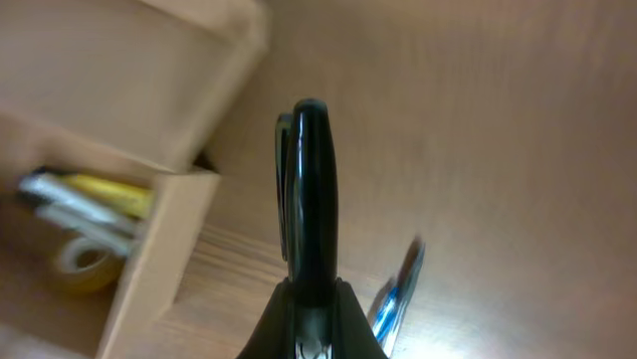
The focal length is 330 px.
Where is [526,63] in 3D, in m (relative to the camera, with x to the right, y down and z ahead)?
(0.194, -0.108, 0.302)

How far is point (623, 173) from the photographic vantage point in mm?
305

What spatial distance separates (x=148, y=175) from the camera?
30.3cm

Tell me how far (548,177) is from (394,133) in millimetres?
151

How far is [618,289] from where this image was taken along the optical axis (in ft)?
1.012

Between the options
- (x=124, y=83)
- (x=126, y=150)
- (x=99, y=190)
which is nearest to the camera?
(x=126, y=150)

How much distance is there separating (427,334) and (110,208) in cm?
31.4

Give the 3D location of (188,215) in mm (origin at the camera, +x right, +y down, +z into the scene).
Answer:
(-106, 29, 264)

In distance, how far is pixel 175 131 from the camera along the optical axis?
21.6 cm

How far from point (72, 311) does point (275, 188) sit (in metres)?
0.184

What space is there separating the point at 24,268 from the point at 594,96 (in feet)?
1.746

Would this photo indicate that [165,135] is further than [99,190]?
No

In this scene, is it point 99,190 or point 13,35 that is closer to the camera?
point 13,35

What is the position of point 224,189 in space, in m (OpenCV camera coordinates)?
(-0.088, 0.009, 0.303)

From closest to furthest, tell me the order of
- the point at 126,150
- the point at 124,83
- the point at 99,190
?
the point at 126,150 → the point at 124,83 → the point at 99,190

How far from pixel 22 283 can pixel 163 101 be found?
0.622 ft

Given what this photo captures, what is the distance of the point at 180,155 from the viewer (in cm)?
20.8

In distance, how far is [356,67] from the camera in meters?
0.301

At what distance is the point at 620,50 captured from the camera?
0.302 meters

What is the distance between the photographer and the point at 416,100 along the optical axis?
0.991ft

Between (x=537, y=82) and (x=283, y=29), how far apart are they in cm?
24.1

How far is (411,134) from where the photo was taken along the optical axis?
30.3 cm

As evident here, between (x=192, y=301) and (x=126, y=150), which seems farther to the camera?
(x=192, y=301)
